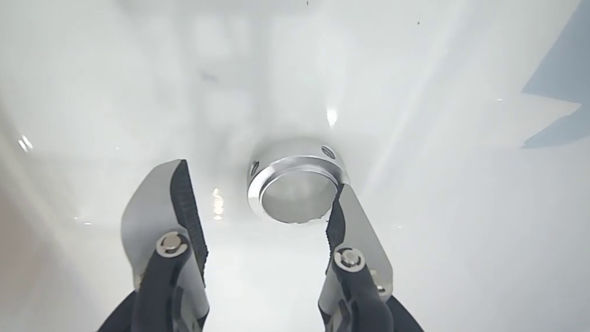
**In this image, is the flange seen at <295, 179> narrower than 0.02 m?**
No.

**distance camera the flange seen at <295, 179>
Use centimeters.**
13.0

